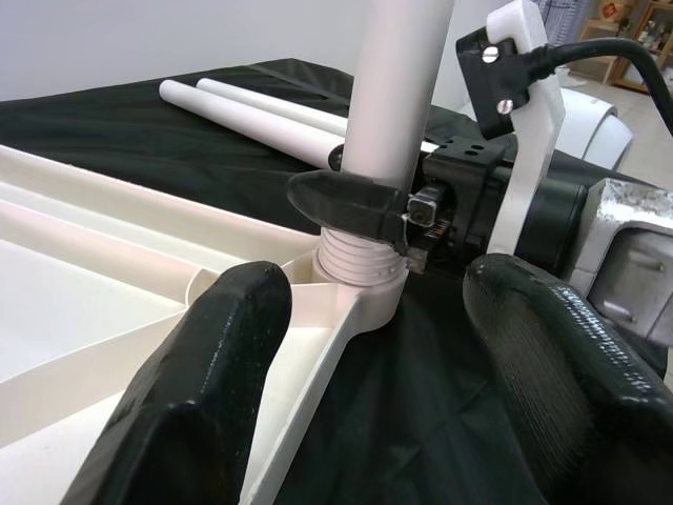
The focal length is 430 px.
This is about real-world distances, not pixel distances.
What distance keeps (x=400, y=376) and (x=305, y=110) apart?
30.9 cm

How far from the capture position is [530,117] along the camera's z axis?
149 millimetres

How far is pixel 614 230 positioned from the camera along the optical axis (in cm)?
14.1

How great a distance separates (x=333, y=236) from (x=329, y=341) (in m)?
0.05

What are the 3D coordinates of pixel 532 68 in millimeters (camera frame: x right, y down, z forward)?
(63, -60, 139)

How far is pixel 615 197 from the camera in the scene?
14.7 cm

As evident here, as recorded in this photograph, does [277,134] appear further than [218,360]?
Yes

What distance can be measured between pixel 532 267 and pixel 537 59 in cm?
8.7

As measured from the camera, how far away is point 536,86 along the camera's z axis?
0.474 ft

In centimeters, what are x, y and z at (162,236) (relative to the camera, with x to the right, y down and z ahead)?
(-11.1, -1.0, 26.6)

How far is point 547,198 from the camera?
0.16 metres

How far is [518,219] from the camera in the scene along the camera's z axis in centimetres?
16.1

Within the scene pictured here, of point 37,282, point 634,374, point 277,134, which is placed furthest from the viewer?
point 277,134

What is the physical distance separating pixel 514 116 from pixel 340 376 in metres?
0.14

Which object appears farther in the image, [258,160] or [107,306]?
[258,160]

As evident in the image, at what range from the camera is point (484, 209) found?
173mm

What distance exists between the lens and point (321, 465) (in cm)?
17.7

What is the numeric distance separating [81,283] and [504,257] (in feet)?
0.72

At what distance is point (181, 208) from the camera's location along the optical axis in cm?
25.6

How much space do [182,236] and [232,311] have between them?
0.688 feet

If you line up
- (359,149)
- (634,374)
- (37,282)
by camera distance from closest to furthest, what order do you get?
(634,374)
(359,149)
(37,282)

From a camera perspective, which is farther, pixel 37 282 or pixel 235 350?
pixel 37 282

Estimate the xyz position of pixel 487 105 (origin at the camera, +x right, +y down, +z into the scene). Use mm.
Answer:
(53, -53, 153)
